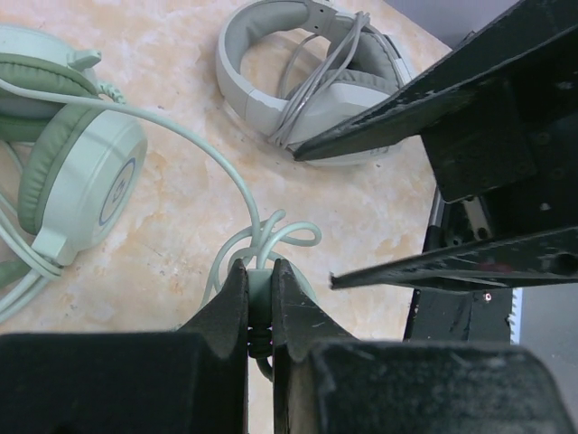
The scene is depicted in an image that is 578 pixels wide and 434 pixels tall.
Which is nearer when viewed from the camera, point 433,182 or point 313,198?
point 313,198

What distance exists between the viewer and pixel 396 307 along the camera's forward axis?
1.255 feet

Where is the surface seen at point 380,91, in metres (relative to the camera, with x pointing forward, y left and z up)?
(0.340, -0.078, 0.107)

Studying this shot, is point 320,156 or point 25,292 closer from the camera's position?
point 320,156

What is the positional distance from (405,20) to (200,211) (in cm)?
45.8

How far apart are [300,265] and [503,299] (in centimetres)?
23.9

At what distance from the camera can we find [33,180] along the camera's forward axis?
0.680 feet

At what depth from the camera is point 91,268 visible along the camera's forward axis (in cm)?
28.2

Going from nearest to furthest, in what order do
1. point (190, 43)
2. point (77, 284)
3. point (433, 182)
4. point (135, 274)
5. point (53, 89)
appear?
point (53, 89), point (77, 284), point (135, 274), point (190, 43), point (433, 182)

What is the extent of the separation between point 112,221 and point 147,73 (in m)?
0.164

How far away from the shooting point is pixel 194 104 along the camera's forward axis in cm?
37.6

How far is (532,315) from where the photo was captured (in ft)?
1.469

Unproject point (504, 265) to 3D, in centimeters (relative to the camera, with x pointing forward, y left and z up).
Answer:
(14.4, -7.7, -1.7)

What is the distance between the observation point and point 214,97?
0.389 meters

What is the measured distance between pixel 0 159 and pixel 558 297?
58.9cm

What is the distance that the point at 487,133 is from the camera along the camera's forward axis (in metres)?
0.179

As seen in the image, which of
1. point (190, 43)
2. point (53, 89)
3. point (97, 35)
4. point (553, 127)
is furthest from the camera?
point (190, 43)

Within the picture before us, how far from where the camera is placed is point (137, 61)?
368 mm

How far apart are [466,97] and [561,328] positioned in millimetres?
412

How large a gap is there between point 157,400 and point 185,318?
0.912 ft

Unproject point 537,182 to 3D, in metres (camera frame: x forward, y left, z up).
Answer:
(0.168, -0.103, 0.014)

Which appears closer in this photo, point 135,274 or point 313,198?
point 135,274

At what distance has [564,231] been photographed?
0.448 ft
